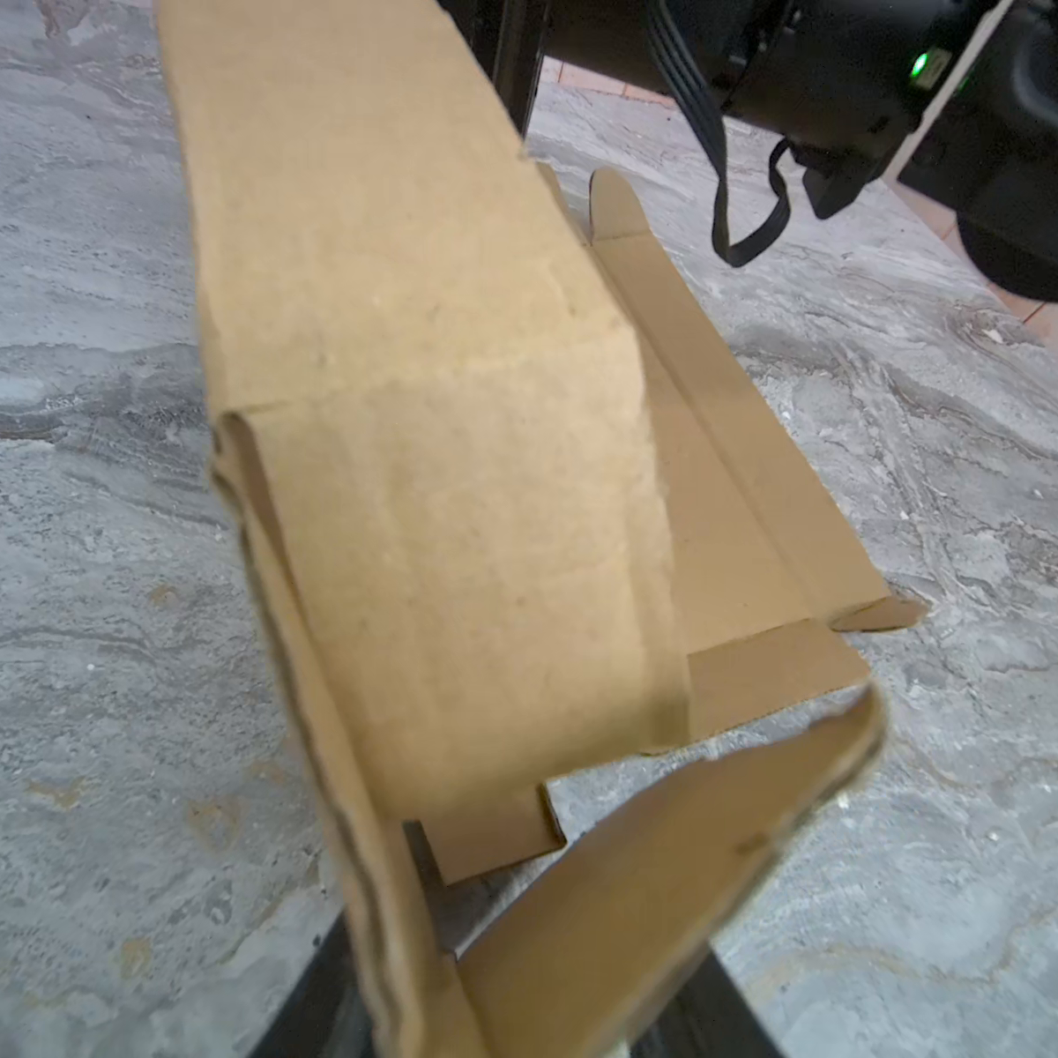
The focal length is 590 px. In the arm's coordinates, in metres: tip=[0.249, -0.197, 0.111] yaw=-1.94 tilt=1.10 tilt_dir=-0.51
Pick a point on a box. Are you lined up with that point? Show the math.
Box: at (435, 457)
Spot straight below the gripper: (410, 941)
Offset right in the image ≈ -0.023 m, after correcting for the viewing angle (in raw pixels, the point is right of the landing spot)
Offset up in the image ≈ 0.030 m
Image right, in the arm's axes = (cos(yaw), sin(yaw)) = (cos(-1.94), sin(-1.94)) = (-0.361, -0.933)
Image up, in the arm's axes = (-sin(yaw), cos(yaw)) = (0.933, -0.361)
Move = offset right × image right + offset up × image up = -0.023 × (-0.361, -0.933) + 0.030 × (0.933, -0.361) = (0.036, 0.011) m
New position = tip + move = (0.249, -0.197) + (0.036, 0.011) = (0.285, -0.186) m
Distance to move = √(0.036² + 0.011²) = 0.038 m
Lined up (within 0.02 m)? 0.038 ≥ 0.02, so no
